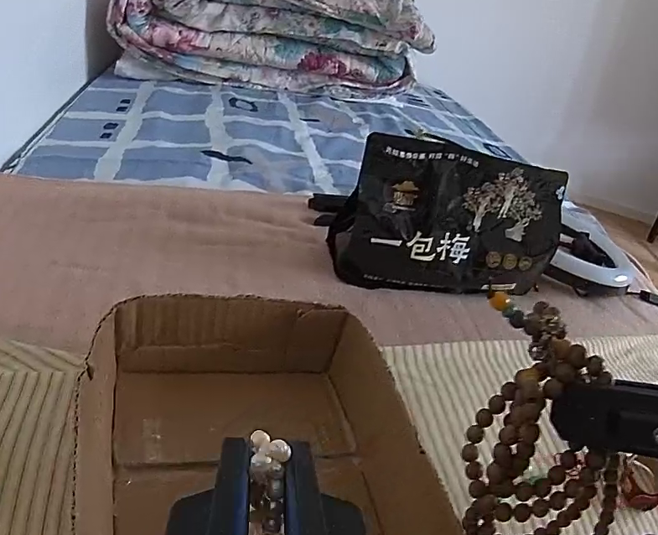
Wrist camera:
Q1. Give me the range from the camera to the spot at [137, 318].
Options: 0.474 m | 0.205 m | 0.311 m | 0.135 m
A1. 0.311 m

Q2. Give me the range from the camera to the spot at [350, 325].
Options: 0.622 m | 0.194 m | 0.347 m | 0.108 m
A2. 0.347 m

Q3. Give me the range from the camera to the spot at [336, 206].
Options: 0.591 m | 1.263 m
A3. 0.591 m

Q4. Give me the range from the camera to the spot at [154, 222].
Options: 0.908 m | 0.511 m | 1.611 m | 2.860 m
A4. 0.511 m

